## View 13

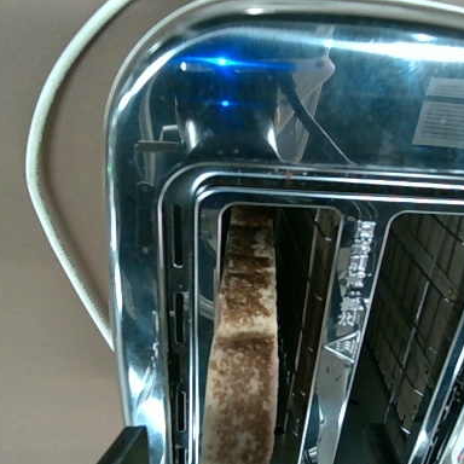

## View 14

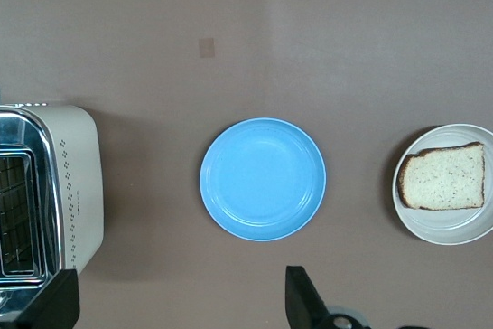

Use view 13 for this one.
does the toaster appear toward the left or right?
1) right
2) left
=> 1)
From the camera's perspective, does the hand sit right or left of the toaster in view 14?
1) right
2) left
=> 1)
